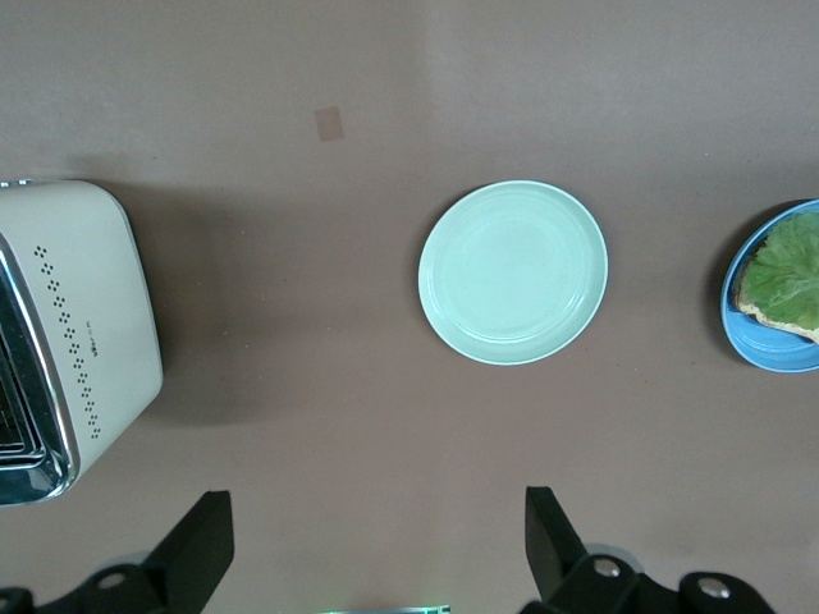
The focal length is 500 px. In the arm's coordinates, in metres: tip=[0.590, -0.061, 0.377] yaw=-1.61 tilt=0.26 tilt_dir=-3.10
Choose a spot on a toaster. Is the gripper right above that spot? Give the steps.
Toaster: at (77, 321)
Spot straight below the gripper: (395, 249)
Offset right in the picture ≈ -0.258 m
Offset up in the picture ≈ -0.023 m
Picture right, in the arm's axes = (cos(yaw), sin(yaw)) = (cos(-1.61), sin(-1.61)) = (-0.039, -0.999)
Picture up, in the arm's axes = (-sin(yaw), cos(yaw)) = (0.999, -0.039)
Move = offset right * picture right + offset up * picture up = -0.258 * (-0.039, -0.999) + (-0.023) * (0.999, -0.039) = (-0.013, 0.259) m
Target = tip + move = (0.590, -0.061) + (-0.013, 0.259) = (0.577, 0.198) m
Distance to move = sqrt((-0.013)^2 + 0.259^2) = 0.259 m
Lined up (within 0.02 m)? 0.259 >= 0.02, so no
